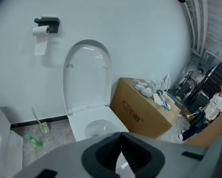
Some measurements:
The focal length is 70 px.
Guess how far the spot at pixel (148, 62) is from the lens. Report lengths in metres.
About 0.975 m.
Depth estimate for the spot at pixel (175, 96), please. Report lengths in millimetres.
Estimated at 2169 mm.
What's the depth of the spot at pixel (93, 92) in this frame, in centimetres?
57.3 cm from the camera.
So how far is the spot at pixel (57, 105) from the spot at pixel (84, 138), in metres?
Close to 0.551 m.
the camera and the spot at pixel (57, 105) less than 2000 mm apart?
yes
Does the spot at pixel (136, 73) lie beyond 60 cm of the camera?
yes
